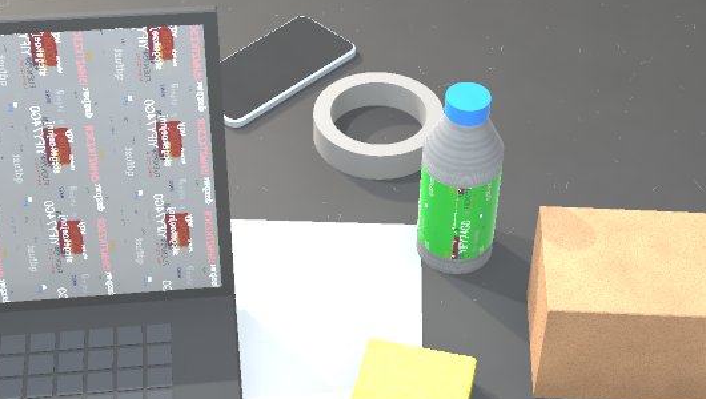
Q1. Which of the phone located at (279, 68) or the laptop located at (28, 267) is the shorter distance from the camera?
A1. the laptop

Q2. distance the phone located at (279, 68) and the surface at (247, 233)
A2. approximately 187 mm

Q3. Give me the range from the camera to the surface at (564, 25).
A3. approximately 1201 mm

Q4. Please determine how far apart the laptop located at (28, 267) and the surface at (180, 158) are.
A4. approximately 130 mm

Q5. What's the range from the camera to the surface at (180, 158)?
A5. approximately 882 mm

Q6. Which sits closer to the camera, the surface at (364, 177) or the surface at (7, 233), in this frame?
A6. the surface at (7, 233)

